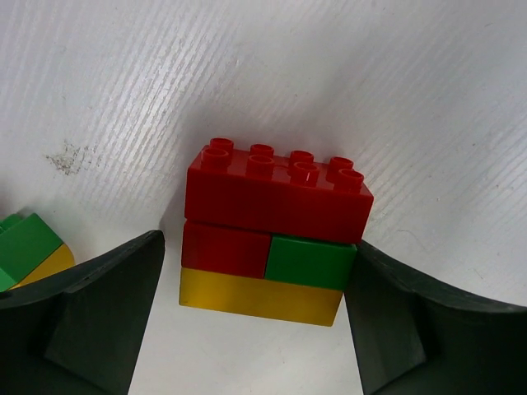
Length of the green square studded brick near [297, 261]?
about 32 mm
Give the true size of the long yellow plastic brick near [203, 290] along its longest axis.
about 64 mm
